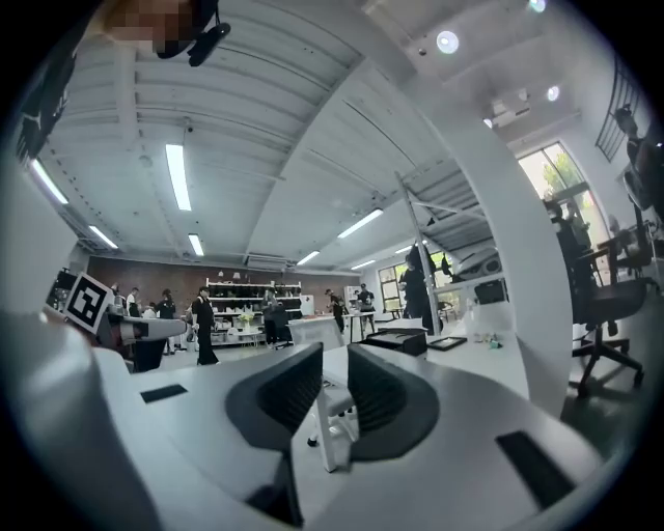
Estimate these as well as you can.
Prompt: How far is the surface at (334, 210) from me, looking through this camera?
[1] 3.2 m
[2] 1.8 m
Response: 1

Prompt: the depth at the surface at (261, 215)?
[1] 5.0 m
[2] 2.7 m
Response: 2

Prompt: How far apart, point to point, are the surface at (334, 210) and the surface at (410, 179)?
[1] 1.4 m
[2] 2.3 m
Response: 2

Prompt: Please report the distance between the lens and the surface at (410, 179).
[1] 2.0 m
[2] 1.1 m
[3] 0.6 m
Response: 2

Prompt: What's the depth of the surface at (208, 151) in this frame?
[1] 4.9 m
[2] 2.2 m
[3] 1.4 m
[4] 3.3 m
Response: 3

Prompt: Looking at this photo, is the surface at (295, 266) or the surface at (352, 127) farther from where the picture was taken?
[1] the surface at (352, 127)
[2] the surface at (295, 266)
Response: 2

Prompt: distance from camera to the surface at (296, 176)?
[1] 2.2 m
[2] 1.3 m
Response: 1

